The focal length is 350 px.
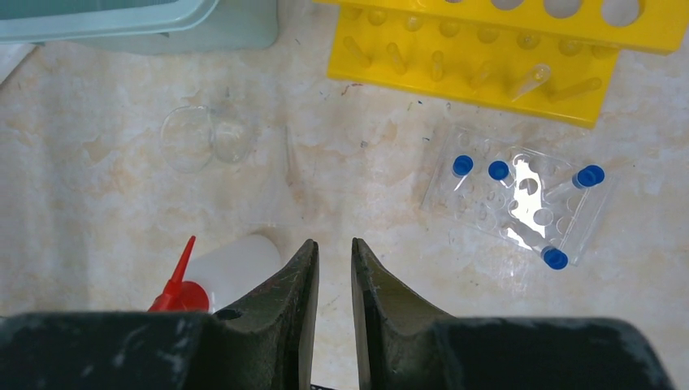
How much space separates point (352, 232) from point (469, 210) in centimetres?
11.4

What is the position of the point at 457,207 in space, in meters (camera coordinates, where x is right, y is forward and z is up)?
(0.104, 0.325, -0.009)

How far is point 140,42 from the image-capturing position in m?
0.31

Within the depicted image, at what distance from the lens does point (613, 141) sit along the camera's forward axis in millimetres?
289

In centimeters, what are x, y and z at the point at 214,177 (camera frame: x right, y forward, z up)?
(-14.3, 38.3, 2.2)

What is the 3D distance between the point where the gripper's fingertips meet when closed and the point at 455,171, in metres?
0.13

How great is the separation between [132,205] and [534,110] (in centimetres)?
43.6

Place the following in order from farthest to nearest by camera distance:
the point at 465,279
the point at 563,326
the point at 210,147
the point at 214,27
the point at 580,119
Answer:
the point at 210,147 → the point at 465,279 → the point at 580,119 → the point at 214,27 → the point at 563,326

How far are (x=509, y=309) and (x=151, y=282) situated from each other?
399 millimetres

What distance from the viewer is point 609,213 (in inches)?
11.65

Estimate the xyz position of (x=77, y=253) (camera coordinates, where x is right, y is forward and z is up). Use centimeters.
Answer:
(-34.2, 44.4, -7.2)

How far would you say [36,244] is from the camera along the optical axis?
45.9cm

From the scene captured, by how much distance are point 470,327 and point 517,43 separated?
314 millimetres

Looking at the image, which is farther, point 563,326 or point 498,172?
point 498,172

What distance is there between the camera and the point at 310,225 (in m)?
0.36

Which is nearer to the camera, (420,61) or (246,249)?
(420,61)

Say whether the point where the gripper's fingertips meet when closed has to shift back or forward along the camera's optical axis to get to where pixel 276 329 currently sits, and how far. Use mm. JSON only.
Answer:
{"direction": "back", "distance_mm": 91}

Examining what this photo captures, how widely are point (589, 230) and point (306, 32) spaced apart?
314 mm

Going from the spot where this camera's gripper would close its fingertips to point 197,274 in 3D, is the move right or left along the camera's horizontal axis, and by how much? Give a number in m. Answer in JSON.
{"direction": "left", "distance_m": 0.112}

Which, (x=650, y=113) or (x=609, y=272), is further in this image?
(x=609, y=272)

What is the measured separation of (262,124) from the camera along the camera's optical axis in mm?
361

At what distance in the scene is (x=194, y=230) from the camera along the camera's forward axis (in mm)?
397

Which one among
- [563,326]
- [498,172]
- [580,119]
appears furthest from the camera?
[580,119]

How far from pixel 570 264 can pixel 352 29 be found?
28.5 centimetres

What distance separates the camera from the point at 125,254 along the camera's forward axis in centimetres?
42.5

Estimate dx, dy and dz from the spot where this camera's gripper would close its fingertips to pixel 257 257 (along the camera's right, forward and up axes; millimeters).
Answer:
(-80, 186, -37)

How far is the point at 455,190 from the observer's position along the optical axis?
32.4 cm
